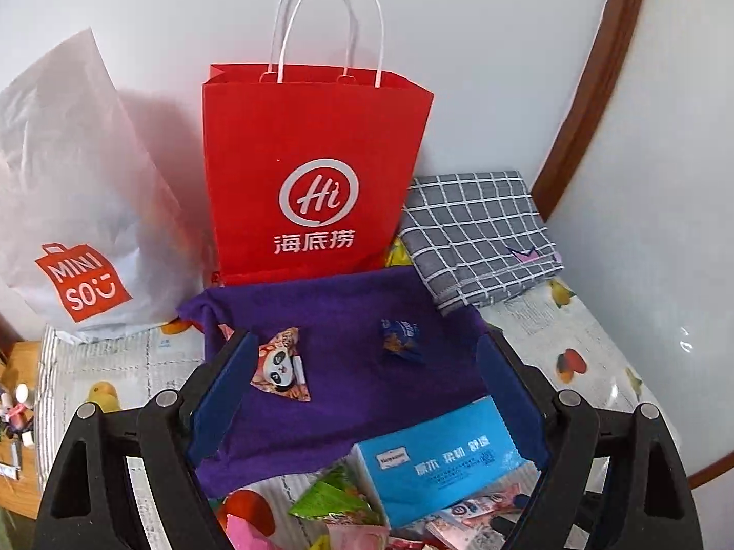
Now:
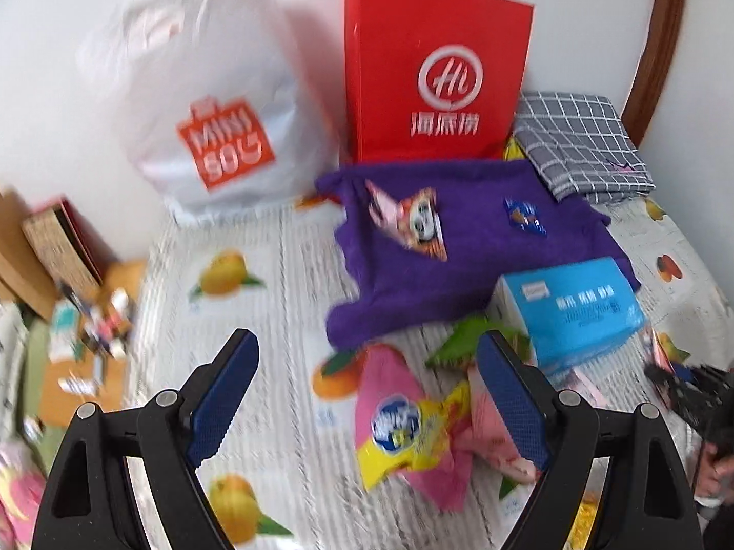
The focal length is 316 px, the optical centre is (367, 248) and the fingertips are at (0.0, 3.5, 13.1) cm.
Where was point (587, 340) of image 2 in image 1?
[450, 499]
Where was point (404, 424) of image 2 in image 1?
out of view
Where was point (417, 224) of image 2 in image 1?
[272, 375]
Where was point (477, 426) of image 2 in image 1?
out of view
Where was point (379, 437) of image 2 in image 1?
out of view
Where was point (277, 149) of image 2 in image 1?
[129, 288]
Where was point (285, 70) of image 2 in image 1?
[123, 212]
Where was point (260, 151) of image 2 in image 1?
[114, 289]
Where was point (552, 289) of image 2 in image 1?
[413, 453]
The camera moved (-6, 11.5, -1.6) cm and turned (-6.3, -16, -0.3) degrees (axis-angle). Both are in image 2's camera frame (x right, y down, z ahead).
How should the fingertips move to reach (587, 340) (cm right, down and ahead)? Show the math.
Same point in image 1: (450, 499)
Lens distortion: too large to triangulate
Depth by eye ≈ 20.9 cm
Right of the camera ≈ 18.4 cm
Down from the camera ≈ 7.7 cm
Offset = (right, down, depth) - fingertips = (18.4, 7.7, 20.9) - (0.0, 3.5, 13.1) = (18.4, 4.2, 7.8) cm
Between the fingers? no
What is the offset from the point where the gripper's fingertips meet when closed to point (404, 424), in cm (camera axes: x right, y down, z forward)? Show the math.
Same point in image 1: out of view, so can't triangulate
Depth by eye ≈ 17.3 cm
Right of the camera ≈ 2.3 cm
Down from the camera ≈ 10.9 cm
Offset = (right, down, depth) - fingertips = (2.3, 10.9, 17.3) - (0.0, 3.5, 13.1) = (2.3, 7.4, 4.2) cm
Between the fingers? no
